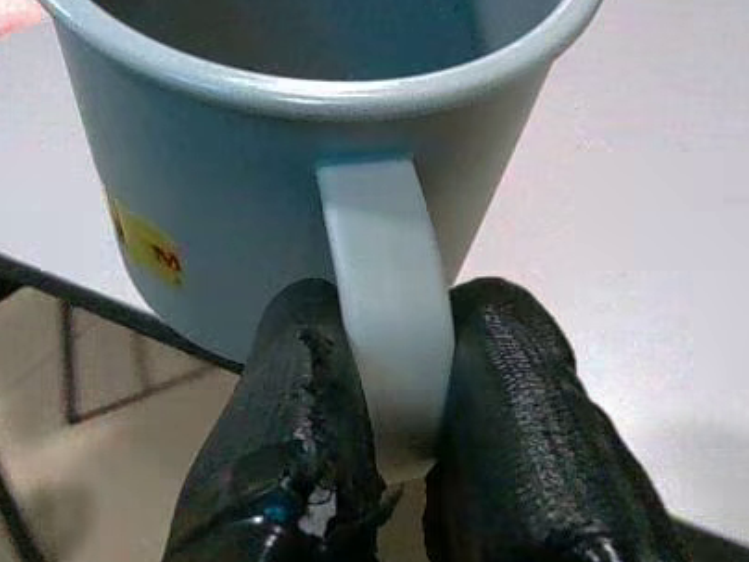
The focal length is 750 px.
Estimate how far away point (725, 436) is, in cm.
22.5
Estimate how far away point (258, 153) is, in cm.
8.9
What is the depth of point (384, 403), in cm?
7.5
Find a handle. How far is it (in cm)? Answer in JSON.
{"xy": [393, 292], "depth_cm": 7.6}
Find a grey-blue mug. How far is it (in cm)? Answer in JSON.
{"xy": [351, 140], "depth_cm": 8.5}
